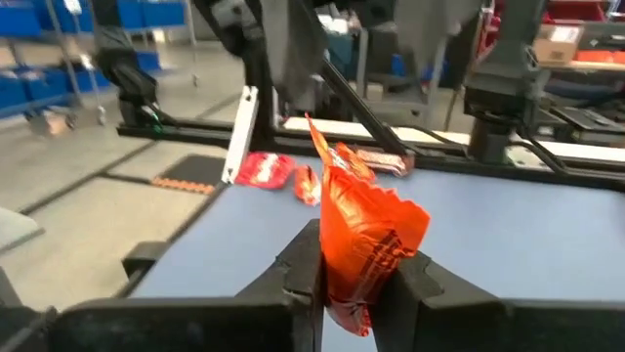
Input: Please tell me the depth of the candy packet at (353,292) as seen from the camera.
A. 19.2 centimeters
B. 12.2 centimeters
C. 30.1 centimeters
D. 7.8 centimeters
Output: D
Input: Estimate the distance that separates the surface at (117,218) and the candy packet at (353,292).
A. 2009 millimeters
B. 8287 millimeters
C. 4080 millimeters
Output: A
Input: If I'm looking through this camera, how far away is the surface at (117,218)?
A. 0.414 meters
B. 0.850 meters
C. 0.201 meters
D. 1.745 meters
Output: D
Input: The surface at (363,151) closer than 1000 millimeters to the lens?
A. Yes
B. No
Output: A
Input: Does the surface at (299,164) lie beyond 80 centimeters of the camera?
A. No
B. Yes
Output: A
